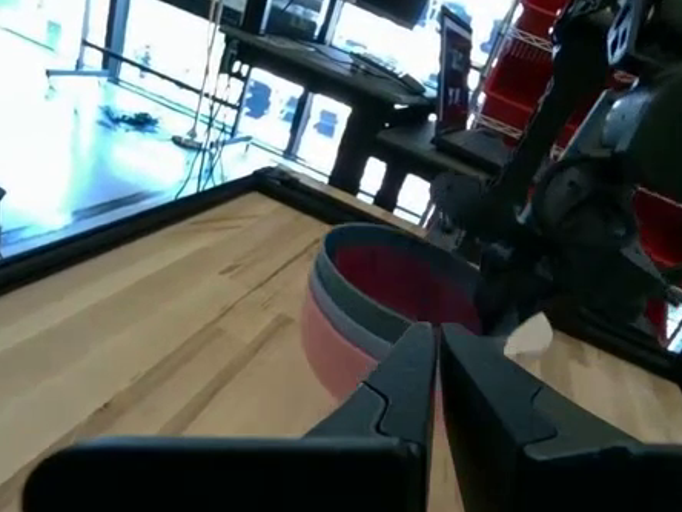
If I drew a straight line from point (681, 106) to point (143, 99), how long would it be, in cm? 366.7
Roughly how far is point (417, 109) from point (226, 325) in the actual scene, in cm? 90.1
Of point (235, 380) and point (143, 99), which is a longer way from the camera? point (143, 99)
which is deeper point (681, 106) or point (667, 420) point (667, 420)
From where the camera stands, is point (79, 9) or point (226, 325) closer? point (226, 325)
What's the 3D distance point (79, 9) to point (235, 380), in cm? 364.7
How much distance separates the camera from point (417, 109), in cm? 122.2
